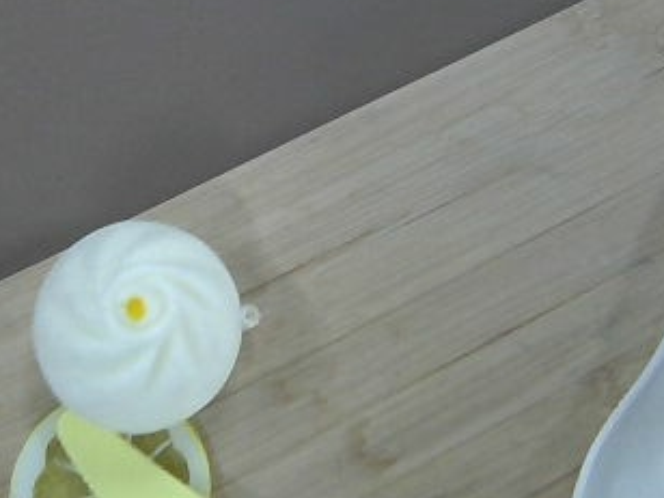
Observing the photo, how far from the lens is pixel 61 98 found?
1.090 feet

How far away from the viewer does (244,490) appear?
0.300 m

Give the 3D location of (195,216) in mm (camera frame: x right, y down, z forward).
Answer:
(-44, -10, 319)

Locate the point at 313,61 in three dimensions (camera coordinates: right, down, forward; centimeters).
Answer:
(-0.6, -6.5, 34.3)

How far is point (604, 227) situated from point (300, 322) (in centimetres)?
10.5

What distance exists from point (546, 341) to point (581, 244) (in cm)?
3.5

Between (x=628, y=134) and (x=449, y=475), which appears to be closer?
(x=449, y=475)

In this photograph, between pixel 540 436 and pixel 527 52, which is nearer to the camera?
pixel 540 436

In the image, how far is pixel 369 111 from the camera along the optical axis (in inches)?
13.13

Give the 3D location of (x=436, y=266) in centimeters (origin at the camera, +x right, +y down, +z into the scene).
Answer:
(3.3, 0.5, 32.3)

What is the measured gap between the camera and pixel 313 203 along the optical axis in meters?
0.324

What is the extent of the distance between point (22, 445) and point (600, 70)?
22.4 cm

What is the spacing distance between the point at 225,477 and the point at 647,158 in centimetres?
17.3

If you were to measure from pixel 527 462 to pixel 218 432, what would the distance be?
0.310 feet

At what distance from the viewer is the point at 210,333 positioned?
0.277 meters

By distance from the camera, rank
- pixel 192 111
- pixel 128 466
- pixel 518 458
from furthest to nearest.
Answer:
pixel 192 111
pixel 518 458
pixel 128 466

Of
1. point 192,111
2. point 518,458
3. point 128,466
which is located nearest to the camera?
point 128,466

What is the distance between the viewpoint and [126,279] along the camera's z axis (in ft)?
0.888

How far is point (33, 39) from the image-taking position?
1.101ft

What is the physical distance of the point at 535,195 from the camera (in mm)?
333

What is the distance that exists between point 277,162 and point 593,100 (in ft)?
0.362

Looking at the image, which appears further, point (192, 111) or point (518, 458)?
point (192, 111)

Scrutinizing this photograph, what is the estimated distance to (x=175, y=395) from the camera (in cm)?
27.5
